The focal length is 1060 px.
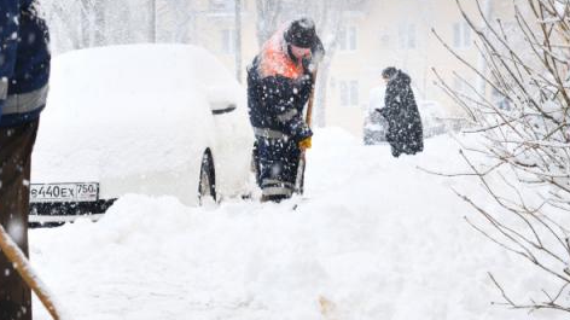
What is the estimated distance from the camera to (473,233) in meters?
6.87

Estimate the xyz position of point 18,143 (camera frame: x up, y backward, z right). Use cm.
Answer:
(5, -351, -90)

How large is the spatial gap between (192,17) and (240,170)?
39653mm

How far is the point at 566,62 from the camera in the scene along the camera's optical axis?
11.5 feet

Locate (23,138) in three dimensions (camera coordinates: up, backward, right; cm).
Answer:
(7, -353, -88)

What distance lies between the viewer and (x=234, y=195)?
381 inches

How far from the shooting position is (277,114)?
9.18 metres

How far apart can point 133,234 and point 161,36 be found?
41.8 metres

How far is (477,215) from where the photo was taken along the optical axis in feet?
24.8

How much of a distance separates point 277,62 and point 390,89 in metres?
6.41

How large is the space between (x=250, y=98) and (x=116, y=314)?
4527 millimetres

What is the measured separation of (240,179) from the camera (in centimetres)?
976

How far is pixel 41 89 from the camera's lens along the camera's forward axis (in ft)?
11.6

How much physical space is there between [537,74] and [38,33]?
171 cm

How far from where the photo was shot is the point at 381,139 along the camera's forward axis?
2584 centimetres

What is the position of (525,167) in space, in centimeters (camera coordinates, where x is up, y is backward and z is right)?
(-2, -369, 80)

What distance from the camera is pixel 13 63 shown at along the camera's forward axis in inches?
129
